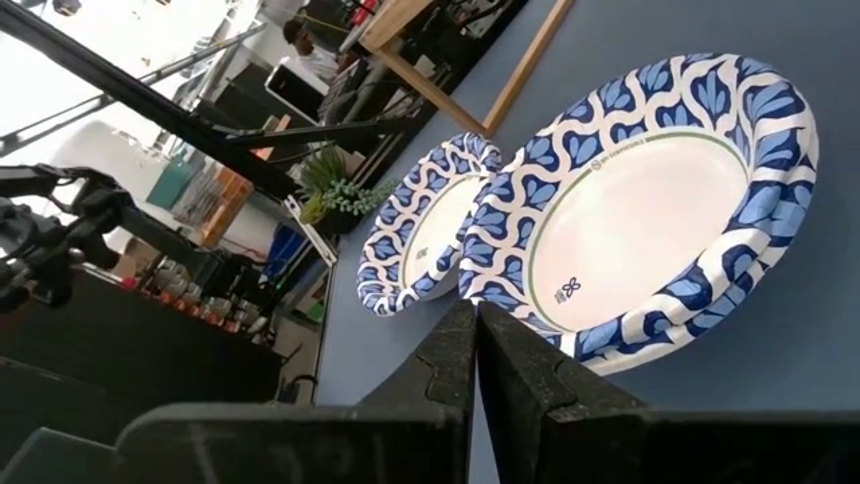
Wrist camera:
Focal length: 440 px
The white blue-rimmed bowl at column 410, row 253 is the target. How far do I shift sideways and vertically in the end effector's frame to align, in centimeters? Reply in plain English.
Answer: To line the gripper up with the white blue-rimmed bowl at column 410, row 253 in its own frame, it should move 3.6 centimeters left and 10.3 centimeters down.
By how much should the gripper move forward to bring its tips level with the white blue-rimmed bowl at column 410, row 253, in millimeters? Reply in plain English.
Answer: The approach depth from the fingertips to the white blue-rimmed bowl at column 410, row 253 is about 308 millimeters.
